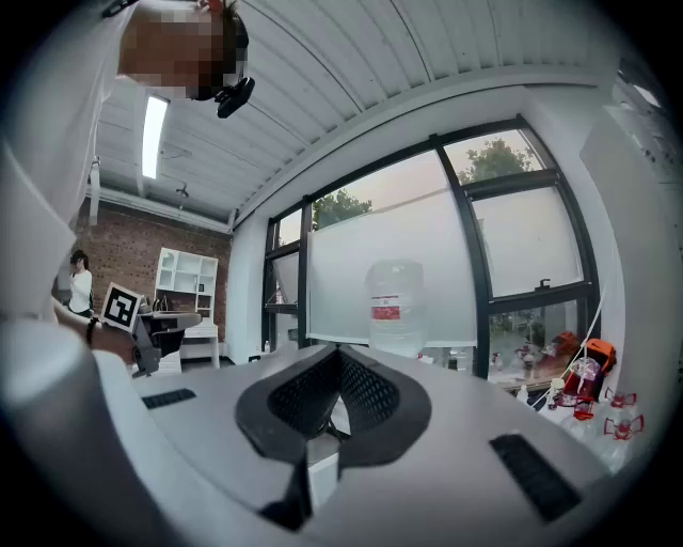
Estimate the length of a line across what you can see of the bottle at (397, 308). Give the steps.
Real size: about 24.0 cm
Edge pixels: (369, 311), (424, 307)
Size in pixels = sqrt((424 - 369)^2 + (311 - 307)^2) = 55 px
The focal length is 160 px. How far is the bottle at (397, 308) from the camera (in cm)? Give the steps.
Depth = focal length * real size / size in pixels = 160 * 24.0 / 55 = 69.8 cm
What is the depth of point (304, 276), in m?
1.855
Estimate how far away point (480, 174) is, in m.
0.939
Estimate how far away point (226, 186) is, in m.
2.053
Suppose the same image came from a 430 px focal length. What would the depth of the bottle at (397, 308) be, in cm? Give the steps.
Depth = focal length * real size / size in pixels = 430 * 24.0 / 55 = 187.6 cm
